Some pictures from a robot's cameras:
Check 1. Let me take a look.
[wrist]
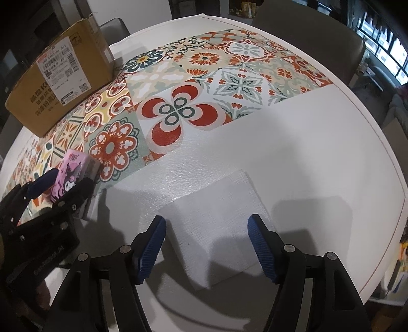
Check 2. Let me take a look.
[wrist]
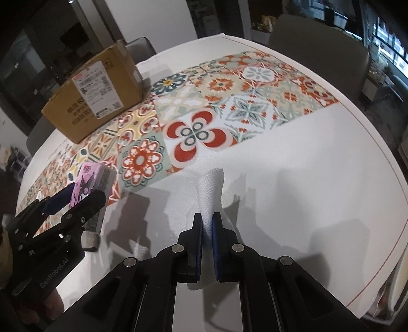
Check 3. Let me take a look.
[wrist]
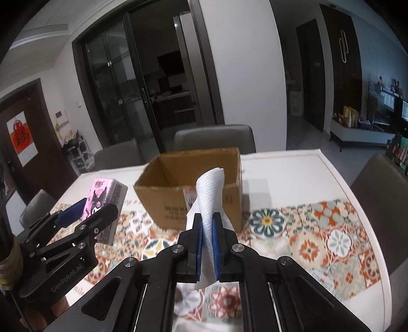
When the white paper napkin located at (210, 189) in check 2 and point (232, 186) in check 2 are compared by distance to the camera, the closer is the white paper napkin located at (210, 189) in check 2.
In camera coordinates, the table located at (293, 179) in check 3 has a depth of 45.5cm.
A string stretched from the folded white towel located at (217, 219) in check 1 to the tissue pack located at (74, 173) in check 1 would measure 14.9cm.
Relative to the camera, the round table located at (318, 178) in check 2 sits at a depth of 15.4cm.
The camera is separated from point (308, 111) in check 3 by 250.6cm.
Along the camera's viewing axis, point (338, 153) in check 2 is 15.9cm out.
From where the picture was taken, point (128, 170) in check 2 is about 21.9cm away.
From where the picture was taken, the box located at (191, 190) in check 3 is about 28.4cm away.
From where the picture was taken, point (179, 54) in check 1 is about 22.4cm away.
